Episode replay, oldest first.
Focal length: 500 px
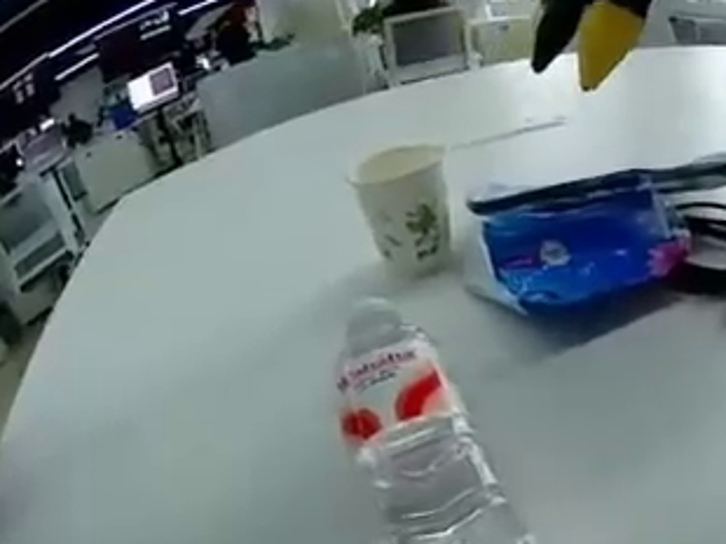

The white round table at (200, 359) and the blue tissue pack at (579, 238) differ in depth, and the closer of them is the blue tissue pack.
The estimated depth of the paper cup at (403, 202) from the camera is 32.8 cm.
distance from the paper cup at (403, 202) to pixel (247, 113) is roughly 108.4 cm
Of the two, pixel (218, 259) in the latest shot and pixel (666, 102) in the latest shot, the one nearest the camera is pixel (218, 259) in the latest shot.
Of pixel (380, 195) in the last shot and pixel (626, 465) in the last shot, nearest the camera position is pixel (626, 465) in the last shot.
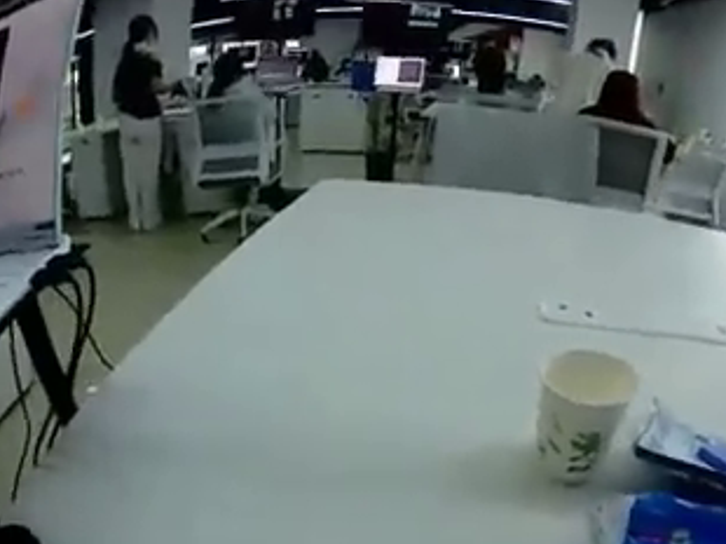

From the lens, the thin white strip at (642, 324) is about 53.4 cm away.
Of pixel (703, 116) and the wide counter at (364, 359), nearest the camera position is the wide counter at (364, 359).
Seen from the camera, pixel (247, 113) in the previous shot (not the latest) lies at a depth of 127.6 cm.
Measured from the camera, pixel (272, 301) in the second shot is 60.1 cm away.
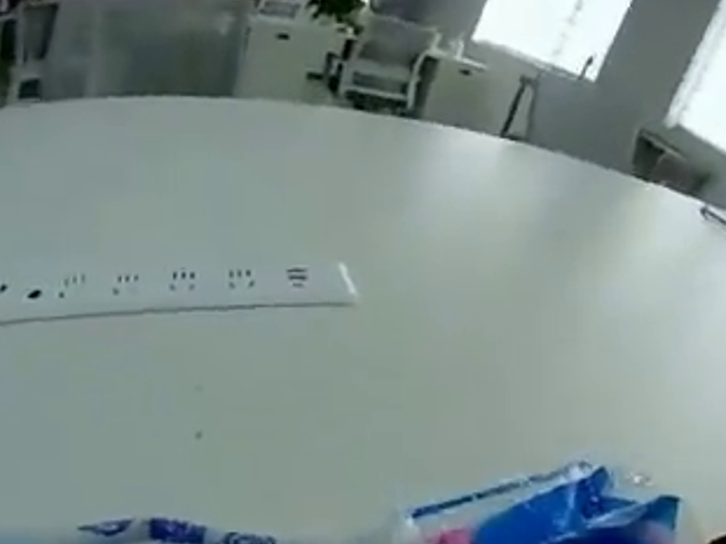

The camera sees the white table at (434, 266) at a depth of 42.0 cm.
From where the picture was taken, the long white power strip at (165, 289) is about 32.3 cm away.
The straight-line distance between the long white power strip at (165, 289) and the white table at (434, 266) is 22.1 cm.
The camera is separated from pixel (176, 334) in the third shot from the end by 40.8 cm.
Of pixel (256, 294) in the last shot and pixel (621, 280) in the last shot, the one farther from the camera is pixel (621, 280) in the last shot.
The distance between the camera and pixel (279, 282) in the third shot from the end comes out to 42.2 cm.
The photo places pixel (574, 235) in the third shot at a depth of 58.0 cm.
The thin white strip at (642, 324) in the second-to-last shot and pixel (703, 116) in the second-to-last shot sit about 495.8 cm from each other.
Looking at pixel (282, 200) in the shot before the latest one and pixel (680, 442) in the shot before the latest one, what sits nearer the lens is pixel (680, 442) in the shot before the latest one.
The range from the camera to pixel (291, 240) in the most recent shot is 41.2 cm.
